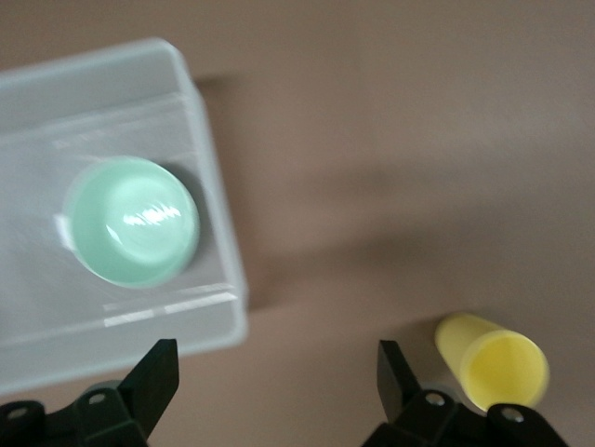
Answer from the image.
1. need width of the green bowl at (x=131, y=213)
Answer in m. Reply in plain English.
The real width of the green bowl at (x=131, y=213) is roughly 0.12m.
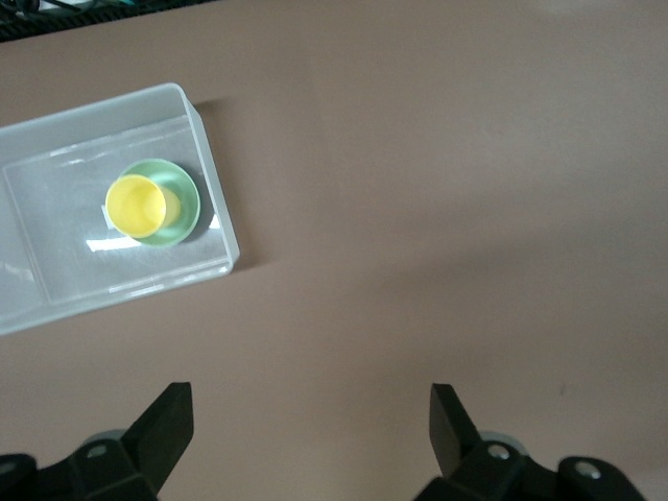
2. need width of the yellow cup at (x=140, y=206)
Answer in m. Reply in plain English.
The real width of the yellow cup at (x=140, y=206) is roughly 0.09m.
